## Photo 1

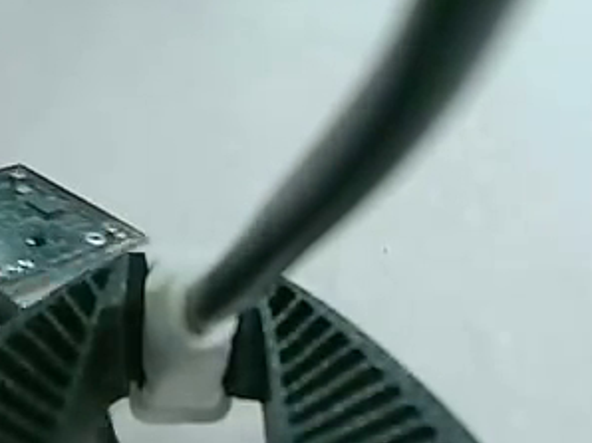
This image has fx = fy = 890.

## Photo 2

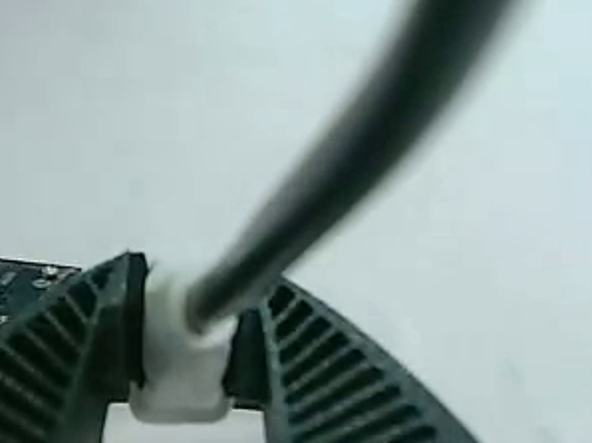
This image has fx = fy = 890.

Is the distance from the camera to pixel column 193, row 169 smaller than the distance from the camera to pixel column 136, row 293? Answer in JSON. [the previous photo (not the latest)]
{"value": false}
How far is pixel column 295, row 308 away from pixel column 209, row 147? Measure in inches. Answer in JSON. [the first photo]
{"value_in": 9.2}
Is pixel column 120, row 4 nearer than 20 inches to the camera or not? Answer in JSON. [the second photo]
{"value": true}
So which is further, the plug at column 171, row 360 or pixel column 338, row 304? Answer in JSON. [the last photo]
{"value": "pixel column 338, row 304"}
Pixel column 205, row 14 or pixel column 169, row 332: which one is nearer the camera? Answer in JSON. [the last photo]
{"value": "pixel column 169, row 332"}
